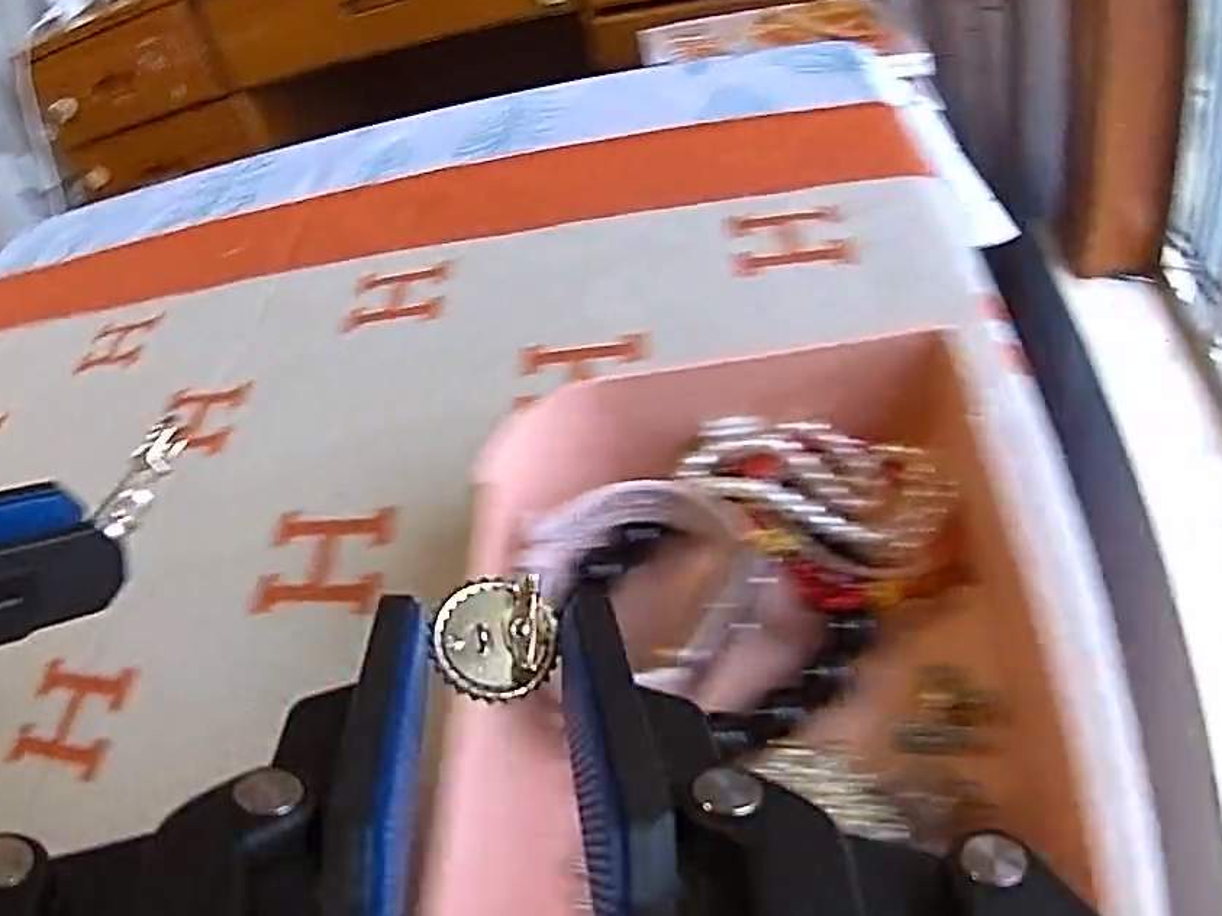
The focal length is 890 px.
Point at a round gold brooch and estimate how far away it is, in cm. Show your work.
Position in the image: (490, 642)
Endpoints: (494, 577), (494, 703)
Size in pixels = 703 - 577 = 126 px
True size ~ 1.8 cm
Distance = focal length * true size / size in pixels = 890 * 1.8 / 126 = 12.7 cm
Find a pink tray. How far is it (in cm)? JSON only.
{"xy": [490, 915], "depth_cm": 16.6}
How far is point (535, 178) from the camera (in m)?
0.45
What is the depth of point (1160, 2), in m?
0.55
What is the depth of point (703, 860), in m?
0.07
